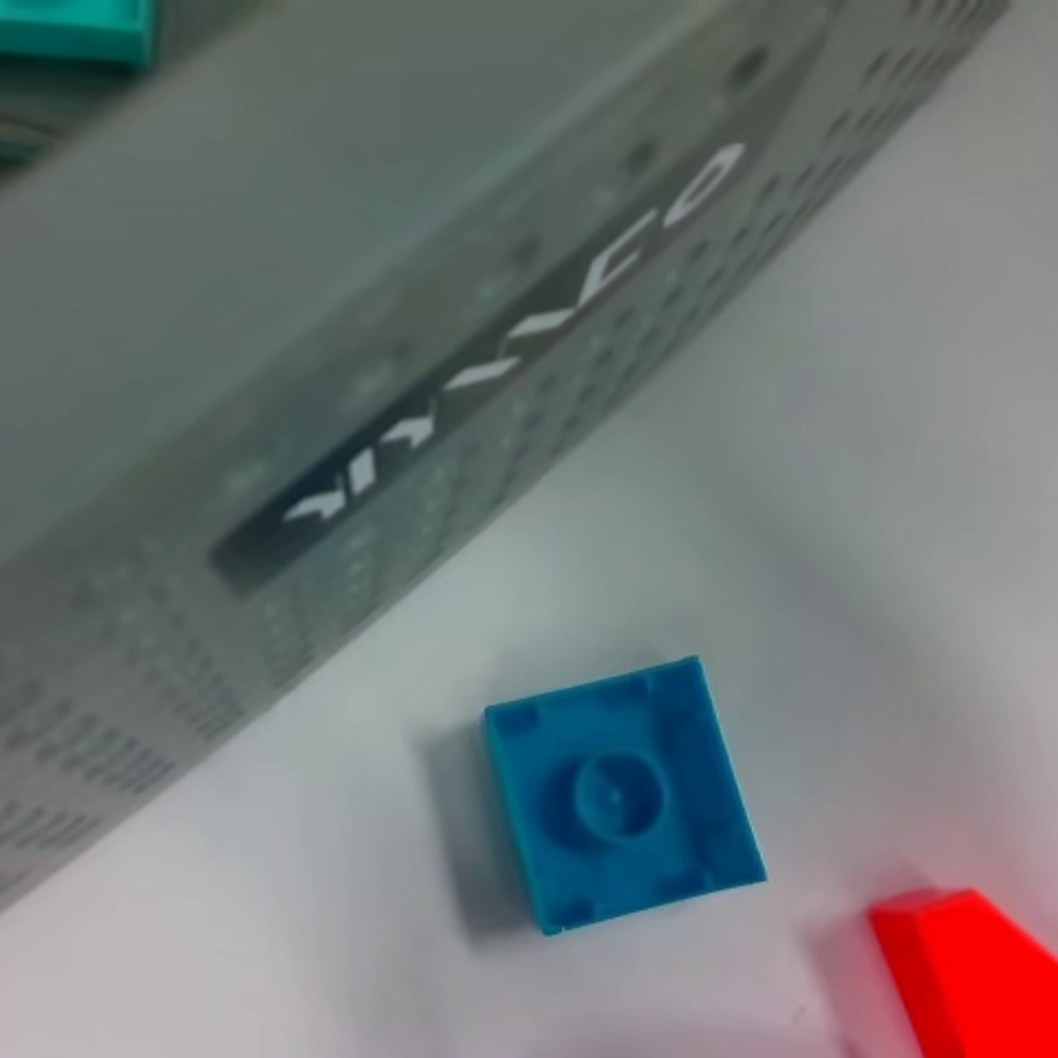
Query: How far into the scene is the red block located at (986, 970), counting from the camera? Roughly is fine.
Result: roughly 7in
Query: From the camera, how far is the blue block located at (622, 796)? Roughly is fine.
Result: roughly 7in
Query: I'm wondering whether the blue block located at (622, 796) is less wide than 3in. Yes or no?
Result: yes
